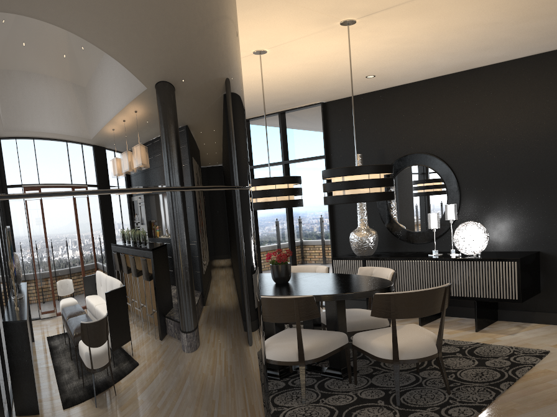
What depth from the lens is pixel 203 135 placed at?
44.2 inches

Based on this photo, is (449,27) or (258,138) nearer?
(449,27)

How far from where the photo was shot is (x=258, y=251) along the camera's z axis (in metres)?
8.29

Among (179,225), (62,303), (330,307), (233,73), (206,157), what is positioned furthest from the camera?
(330,307)

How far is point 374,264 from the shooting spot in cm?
625

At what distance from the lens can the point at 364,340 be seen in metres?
3.94

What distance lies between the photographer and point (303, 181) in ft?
25.1

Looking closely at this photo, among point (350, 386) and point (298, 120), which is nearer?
point (350, 386)

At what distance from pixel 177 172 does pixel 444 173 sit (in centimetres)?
560

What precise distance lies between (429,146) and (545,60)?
1.44 m

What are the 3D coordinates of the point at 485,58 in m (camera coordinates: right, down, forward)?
(2.06, -1.48, 5.63)

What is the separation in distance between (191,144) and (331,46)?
3943 mm

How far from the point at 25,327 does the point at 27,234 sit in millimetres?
150

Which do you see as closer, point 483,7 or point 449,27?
point 483,7

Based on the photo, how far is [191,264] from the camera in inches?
42.1

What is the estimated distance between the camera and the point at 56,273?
90 cm

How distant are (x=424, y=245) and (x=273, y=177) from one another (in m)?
2.72

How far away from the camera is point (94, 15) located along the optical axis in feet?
3.17

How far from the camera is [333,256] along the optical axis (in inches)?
289

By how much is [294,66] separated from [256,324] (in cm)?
440

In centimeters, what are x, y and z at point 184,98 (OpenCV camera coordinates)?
(-18, -21, 109)

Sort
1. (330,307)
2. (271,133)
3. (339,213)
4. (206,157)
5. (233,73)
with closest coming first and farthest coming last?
(206,157) → (233,73) → (330,307) → (339,213) → (271,133)

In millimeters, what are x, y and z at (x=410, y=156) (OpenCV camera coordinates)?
(1552, -611, 6524)
